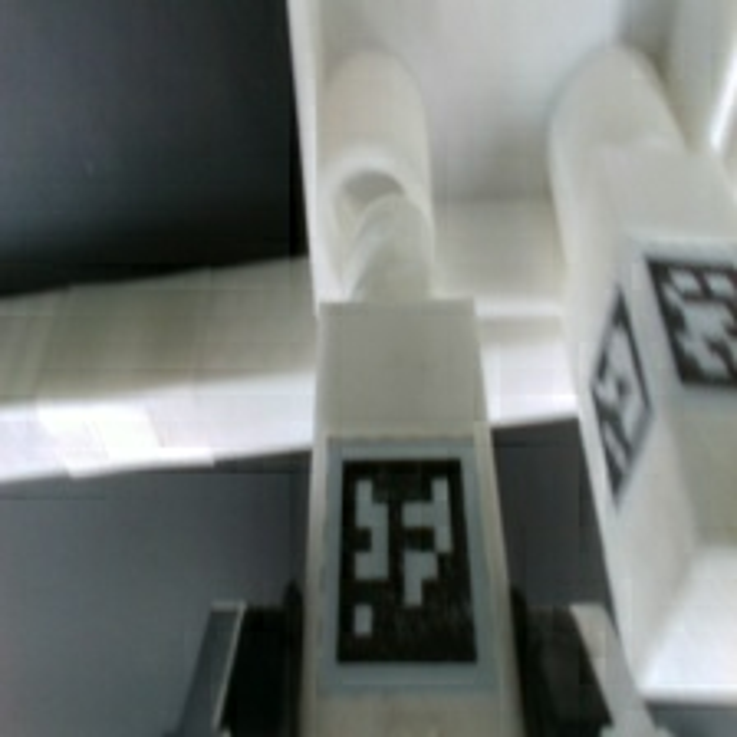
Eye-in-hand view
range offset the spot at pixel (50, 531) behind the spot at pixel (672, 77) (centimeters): 11
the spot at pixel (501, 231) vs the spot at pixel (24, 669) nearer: spot at pixel (501, 231)
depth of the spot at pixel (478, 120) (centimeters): 15
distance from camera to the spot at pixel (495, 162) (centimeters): 16
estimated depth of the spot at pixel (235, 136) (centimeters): 16
